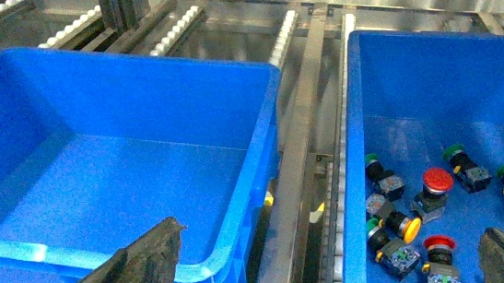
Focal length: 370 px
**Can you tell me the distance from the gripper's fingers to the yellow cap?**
16.4 inches.

